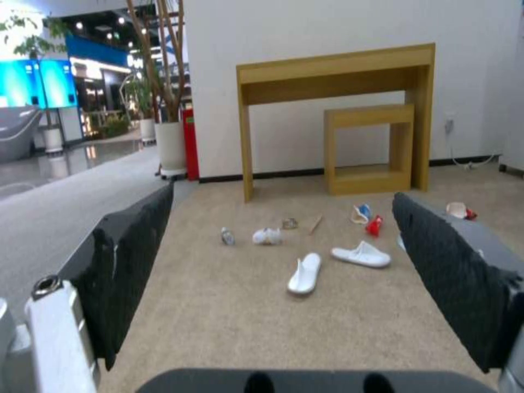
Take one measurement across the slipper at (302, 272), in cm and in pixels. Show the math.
Real span ≈ 8.8 cm
Opposite edges: (295, 271), (317, 276)
Span in pixels = √((317 − 295)² + (276 − 271)²) = 23 px
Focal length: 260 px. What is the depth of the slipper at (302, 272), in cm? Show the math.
Depth = focal length × real span / span in pixels = 260 × 8.8 / 23 = 99.5 cm
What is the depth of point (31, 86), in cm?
631.5
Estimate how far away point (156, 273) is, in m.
1.25
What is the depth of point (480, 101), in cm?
232.0
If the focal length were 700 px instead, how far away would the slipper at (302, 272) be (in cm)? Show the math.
Depth = focal length × real span / span in pixels = 700 × 8.8 / 23 = 267.8 cm
